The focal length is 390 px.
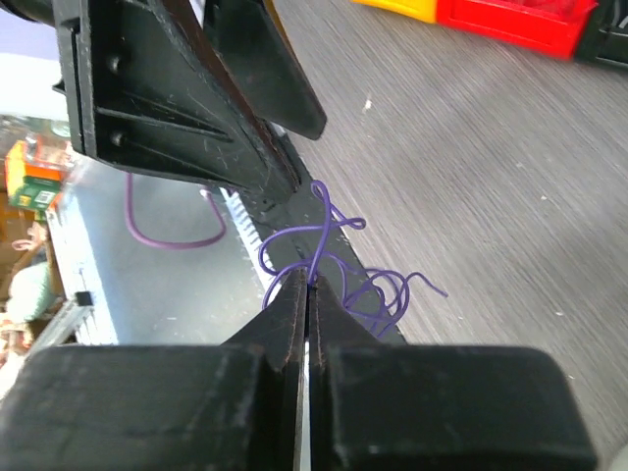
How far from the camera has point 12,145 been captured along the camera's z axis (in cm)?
78.0

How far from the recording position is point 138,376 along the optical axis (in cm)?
3.2

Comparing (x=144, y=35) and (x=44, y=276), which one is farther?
(x=44, y=276)

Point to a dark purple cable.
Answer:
(338,259)

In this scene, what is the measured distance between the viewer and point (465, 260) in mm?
349

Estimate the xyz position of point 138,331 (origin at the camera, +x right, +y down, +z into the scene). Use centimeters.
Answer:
(-28.8, 15.6, 62.2)

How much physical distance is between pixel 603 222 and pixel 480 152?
0.366 ft

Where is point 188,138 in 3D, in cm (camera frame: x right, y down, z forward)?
(-5.0, -3.8, 15.2)

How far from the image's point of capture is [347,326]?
0.299 feet

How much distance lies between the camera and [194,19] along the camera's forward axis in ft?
0.411

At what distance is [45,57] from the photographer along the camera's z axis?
1.182 feet

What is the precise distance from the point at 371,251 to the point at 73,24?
1.060ft

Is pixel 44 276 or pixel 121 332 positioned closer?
pixel 121 332

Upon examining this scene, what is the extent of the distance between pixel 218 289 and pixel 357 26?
369 mm

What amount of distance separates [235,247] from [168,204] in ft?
0.538

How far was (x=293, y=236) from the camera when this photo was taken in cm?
45.5

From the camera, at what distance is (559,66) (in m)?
0.315
